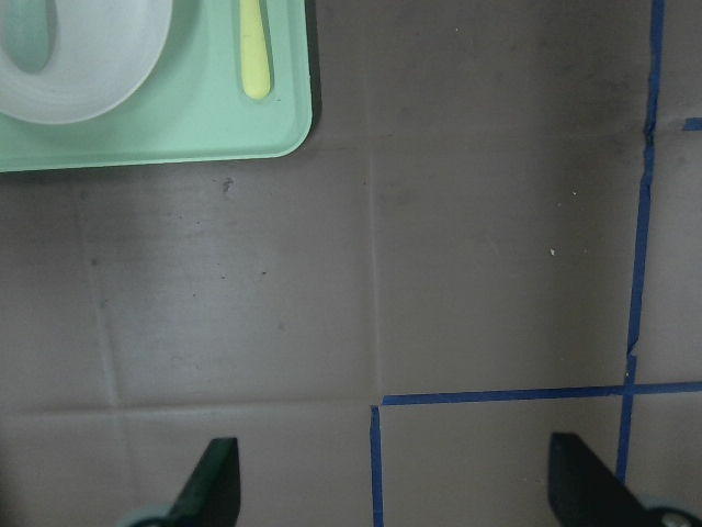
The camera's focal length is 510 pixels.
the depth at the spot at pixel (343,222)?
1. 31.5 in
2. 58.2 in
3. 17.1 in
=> 3
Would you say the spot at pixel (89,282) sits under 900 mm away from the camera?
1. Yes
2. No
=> 1
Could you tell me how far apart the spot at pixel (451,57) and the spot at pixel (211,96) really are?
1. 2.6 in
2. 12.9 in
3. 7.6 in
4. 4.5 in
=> 3
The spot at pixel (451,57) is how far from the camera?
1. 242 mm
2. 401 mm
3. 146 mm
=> 2
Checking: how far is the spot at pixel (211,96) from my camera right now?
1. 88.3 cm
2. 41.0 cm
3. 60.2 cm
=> 2
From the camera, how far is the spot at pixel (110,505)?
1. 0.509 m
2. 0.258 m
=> 1
